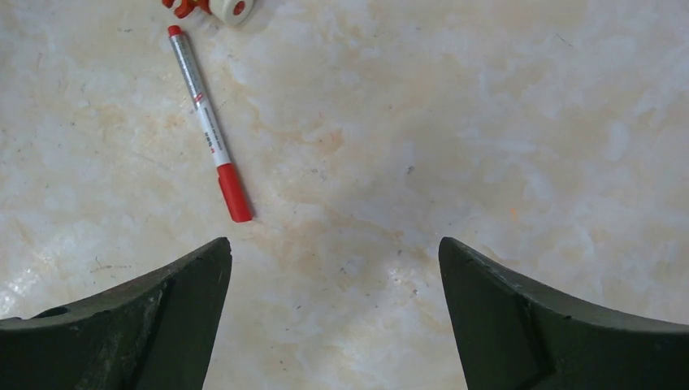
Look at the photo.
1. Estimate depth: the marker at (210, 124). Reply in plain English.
Approximately 0.241 m.
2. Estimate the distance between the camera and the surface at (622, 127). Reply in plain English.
Maybe 0.226 m.
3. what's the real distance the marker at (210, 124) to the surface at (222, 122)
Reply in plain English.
Best guess: 0.009 m.
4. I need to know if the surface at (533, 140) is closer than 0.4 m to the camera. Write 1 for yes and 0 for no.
1
